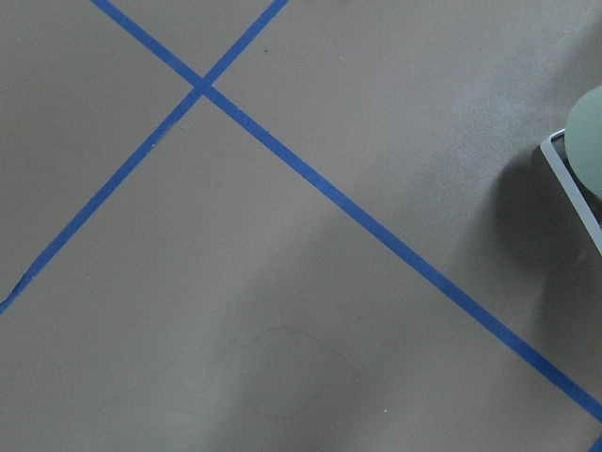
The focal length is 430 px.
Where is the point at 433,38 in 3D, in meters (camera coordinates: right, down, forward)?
(0.106, -0.150, 0.350)

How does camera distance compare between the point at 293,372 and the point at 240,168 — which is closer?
the point at 293,372

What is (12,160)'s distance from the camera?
14.51 inches

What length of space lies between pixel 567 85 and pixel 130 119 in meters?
0.35

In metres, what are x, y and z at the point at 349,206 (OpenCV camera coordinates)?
(0.037, -0.014, 0.336)

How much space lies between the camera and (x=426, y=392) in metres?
0.31

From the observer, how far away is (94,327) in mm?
341

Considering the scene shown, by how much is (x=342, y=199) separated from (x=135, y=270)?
173 millimetres

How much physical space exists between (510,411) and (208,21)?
15.21 inches

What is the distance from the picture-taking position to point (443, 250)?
1.065ft

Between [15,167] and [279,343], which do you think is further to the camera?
[15,167]

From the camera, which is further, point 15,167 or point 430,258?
point 15,167

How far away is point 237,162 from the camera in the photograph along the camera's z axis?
350mm

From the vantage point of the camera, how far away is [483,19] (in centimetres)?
34.8

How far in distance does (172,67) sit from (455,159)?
9.64 inches

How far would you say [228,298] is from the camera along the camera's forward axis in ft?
1.10

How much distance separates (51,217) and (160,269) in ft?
0.34

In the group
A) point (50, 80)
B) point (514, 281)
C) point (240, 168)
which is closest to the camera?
point (514, 281)

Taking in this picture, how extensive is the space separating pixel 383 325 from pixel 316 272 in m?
0.06

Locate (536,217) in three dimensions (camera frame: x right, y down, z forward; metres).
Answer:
(0.175, -0.005, 0.322)

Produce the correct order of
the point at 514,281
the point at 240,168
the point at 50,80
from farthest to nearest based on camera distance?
1. the point at 50,80
2. the point at 240,168
3. the point at 514,281

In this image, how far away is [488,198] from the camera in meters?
0.33

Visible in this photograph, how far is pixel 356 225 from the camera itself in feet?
1.09
